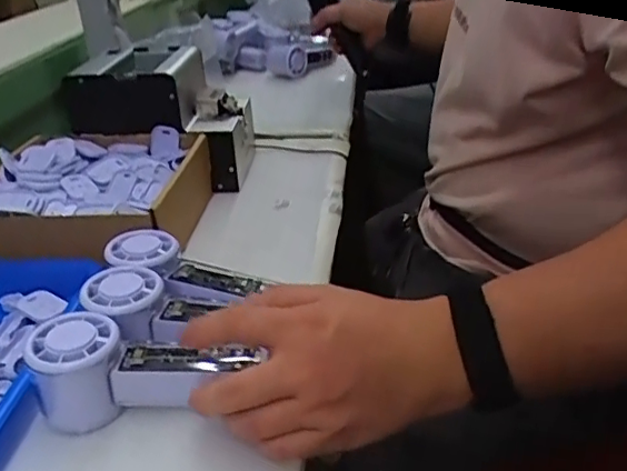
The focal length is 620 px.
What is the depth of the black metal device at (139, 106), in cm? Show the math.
Endpoints: (63, 78), (253, 157)
Actual span ≈ 25.4 cm
Apparent span = √((253 − 63)² + (157 − 78)²) = 206 px
Distance from the camera = focal length × actual span / apparent span = 620 × 25.4 / 206 = 76.4 cm
